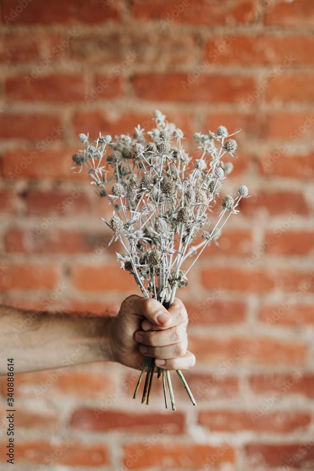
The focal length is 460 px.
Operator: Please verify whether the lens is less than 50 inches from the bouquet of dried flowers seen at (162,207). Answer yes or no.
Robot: Yes.
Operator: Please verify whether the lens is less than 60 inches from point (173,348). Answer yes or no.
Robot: Yes.
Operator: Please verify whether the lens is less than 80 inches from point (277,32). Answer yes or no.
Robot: Yes.
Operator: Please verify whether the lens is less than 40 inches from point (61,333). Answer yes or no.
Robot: Yes.
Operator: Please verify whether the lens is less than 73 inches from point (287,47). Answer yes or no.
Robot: Yes.
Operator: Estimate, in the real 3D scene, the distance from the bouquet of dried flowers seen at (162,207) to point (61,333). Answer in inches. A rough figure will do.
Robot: Best guess: 14 inches.
